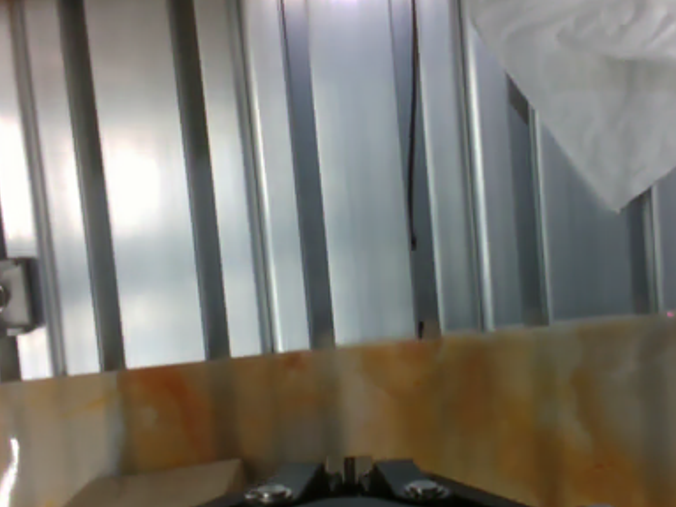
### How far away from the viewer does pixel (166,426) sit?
Approx. 12.0 inches.

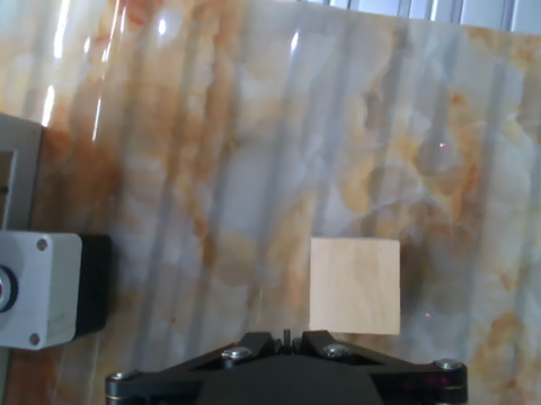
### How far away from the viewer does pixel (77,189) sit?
Approx. 16.0 inches.

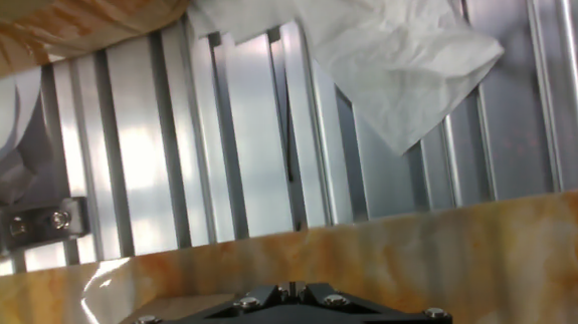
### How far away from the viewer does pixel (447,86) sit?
Approx. 11.2 inches.

